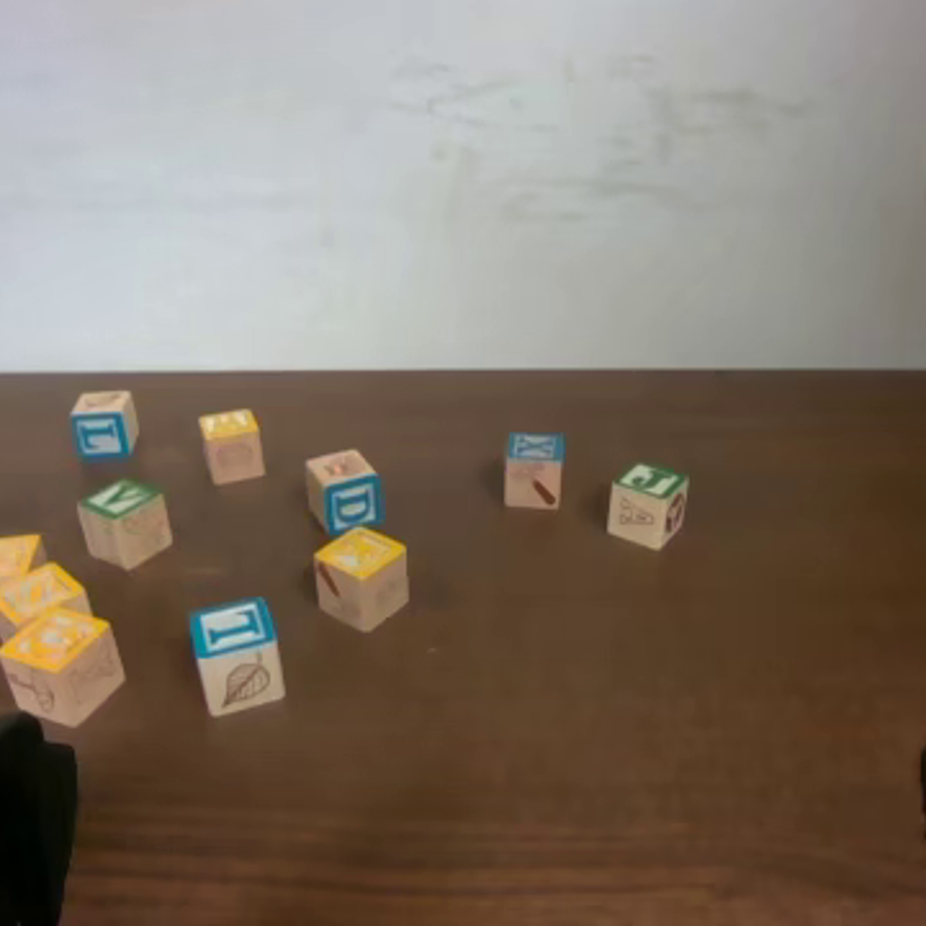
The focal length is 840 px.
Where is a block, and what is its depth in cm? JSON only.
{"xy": [237, 644], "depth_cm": 32.2}
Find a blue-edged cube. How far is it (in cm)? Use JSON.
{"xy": [104, 410], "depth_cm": 49.6}
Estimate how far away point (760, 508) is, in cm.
46.2
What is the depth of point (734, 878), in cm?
26.7
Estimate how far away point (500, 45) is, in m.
0.519
